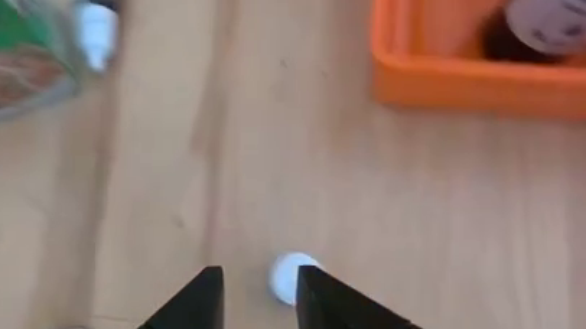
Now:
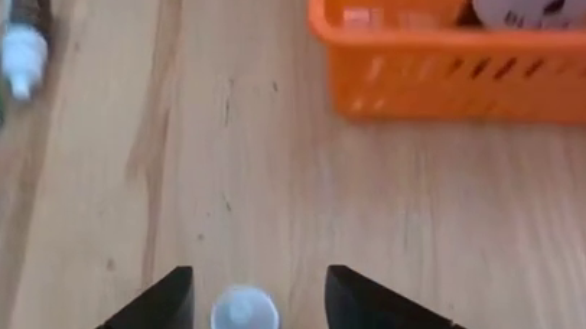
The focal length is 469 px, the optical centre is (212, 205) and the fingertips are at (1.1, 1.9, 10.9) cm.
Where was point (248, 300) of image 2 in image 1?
[293, 256]
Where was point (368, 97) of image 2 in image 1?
[404, 96]
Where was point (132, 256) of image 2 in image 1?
[197, 217]
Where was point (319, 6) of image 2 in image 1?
[377, 33]
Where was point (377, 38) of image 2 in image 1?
[418, 65]
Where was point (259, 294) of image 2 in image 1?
[301, 251]
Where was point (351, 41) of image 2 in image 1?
[397, 65]
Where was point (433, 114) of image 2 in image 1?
[456, 107]
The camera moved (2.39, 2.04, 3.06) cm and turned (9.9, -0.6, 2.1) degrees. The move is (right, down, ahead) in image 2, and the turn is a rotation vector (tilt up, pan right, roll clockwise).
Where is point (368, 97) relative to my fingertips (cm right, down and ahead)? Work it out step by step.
Match in image 1: (404, 96)
Lens distortion: small
Without the rotation = (404, 96) rotated by (-9.9, 0.6, -2.1) degrees = (402, 172)
Shift in y = 172 - 97 = 75 px
Pixels from centre = 172 - 205 = -33 px
Depth = (focal length × move down - pixels from centre × move ahead) / shift = (469 × 2.04 - (-33) × 3.06) / 75 = (956.76 - (-100.98)) / 75 = 1057.74 / 75 = 14.1 cm
Right of the camera = (x - centre x) × depth / focal length = (368 - 212) × 14.1 / 469 = 4.7 cm
Down from the camera = (y - centre y) × depth / focal length = (97 - 205) × 14.1 / 469 = -3.2 cm
Offset = (right, down, depth) - fingertips = (4.7, -3.2, 14.1) - (1.1, 1.9, 10.9) = (3.6, -5.1, 3.2) cm
Between the fingers? no
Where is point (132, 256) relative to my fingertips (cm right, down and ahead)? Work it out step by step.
Match in image 1: (197, 217)
Lens distortion: small
Without the rotation = (197, 217) rotated by (-9.9, 0.6, -2.1) degrees = (204, 300)
Shift in x = 204 - 132 = 72 px
Pixels from centre = 204 - 212 = -8 px
Depth = (focal length × move right - pixels from centre × move ahead) / shift = (469 × 2.39 - (-8) × 3.06) / 72 = (1120.91 - (-24.48)) / 72 = 1145.39 / 72 = 15.9 cm
Right of the camera = (x - centre x) × depth / focal length = (132 - 212) × 15.9 / 469 = -2.7 cm
Down from the camera = (y - centre y) × depth / focal length = (256 - 205) × 15.9 / 469 = 1.7 cm
Offset = (right, down, depth) - fingertips = (-2.7, 1.7, 15.9) - (1.1, 1.9, 10.9) = (-3.8, -0.2, 5.0) cm
Between the fingers? no
